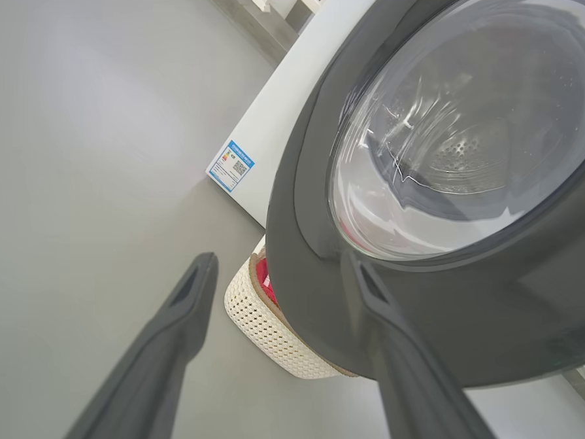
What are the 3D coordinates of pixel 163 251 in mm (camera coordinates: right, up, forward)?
(-237, -59, 568)

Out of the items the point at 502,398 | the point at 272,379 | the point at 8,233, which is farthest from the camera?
the point at 502,398

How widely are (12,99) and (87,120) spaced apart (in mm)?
118

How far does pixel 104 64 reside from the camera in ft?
2.201

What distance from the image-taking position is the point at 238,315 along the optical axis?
57.6 centimetres

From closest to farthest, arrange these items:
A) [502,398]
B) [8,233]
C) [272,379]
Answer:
[8,233]
[272,379]
[502,398]

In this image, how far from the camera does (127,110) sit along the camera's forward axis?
65.8cm

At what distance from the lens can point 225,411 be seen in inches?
19.95

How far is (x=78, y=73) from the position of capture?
0.620 m

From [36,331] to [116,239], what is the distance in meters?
0.178

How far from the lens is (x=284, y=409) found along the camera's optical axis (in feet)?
1.905

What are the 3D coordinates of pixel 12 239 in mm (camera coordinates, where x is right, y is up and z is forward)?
(-403, -28, 427)

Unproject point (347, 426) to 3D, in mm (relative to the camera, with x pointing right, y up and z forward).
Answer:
(117, -443, 657)

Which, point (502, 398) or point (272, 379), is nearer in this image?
point (272, 379)

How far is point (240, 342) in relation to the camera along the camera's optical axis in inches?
23.14

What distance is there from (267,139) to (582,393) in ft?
7.046

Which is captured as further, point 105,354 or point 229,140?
point 229,140

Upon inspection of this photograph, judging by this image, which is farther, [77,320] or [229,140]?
[229,140]

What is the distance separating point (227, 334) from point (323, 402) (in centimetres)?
26.0

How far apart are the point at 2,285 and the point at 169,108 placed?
50.0 centimetres

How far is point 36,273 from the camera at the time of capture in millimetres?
426

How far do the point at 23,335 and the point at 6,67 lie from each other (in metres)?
0.471

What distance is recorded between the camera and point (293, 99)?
1.875 ft
